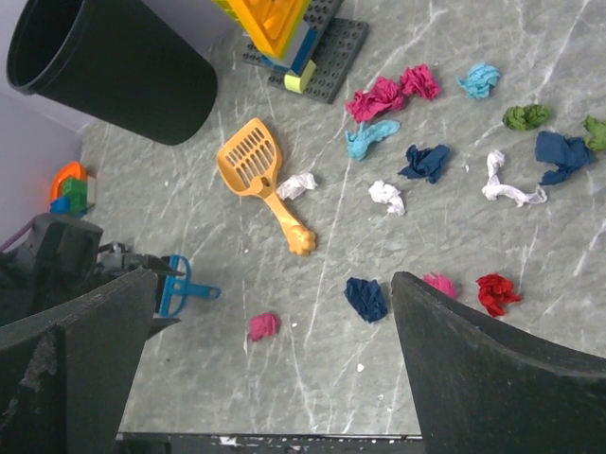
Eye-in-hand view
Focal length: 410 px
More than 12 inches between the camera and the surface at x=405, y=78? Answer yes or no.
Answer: Yes.
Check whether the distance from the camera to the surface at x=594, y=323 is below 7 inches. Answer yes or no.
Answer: No.
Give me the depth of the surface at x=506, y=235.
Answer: 17.4 inches.
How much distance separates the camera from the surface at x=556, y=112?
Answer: 17.5 inches.
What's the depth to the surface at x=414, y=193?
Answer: 20.0 inches.
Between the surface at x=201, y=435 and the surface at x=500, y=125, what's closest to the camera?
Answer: The surface at x=500, y=125.
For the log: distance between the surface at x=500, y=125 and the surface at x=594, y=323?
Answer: 8.9 inches.
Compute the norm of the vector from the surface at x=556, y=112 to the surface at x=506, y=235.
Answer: 5.6 inches.
